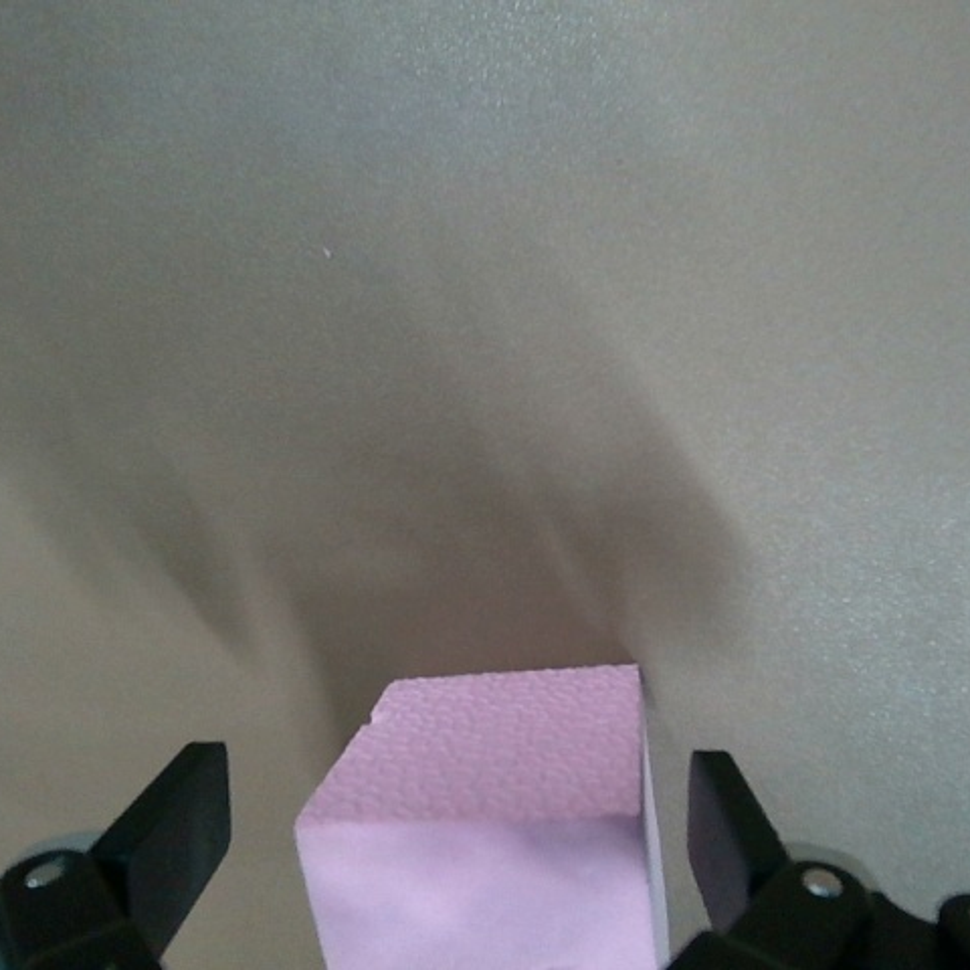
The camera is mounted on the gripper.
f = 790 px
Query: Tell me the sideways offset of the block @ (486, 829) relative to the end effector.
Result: 0.7 centimetres right
